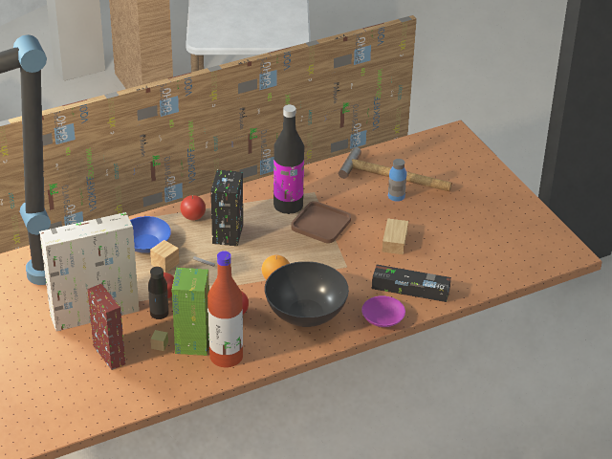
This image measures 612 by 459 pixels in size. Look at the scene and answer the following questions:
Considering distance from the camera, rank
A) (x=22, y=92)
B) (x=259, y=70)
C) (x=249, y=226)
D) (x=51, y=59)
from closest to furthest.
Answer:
(x=22, y=92) → (x=249, y=226) → (x=259, y=70) → (x=51, y=59)

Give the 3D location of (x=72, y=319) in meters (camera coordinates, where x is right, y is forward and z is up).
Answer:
(-0.541, 3.423, -0.209)

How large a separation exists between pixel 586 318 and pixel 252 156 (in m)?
1.32

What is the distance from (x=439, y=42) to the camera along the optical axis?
609.7 cm

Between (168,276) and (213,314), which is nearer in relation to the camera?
(213,314)

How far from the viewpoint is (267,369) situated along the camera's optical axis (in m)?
3.34

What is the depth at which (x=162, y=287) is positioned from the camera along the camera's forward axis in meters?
3.41

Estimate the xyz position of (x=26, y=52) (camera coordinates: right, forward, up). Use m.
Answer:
(-0.595, 3.147, 0.377)

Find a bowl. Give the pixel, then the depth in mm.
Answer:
(383, 311), 3494 mm

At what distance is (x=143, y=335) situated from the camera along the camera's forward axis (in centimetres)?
342.3

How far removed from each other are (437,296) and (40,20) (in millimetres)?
3180

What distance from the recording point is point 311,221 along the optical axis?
3.75m

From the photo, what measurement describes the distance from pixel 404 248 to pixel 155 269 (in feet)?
2.12

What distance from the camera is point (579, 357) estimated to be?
4.68m

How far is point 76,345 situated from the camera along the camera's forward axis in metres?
3.39

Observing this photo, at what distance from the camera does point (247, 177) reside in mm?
4263

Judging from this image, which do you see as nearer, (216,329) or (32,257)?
(216,329)

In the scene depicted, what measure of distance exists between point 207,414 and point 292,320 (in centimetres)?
116.1
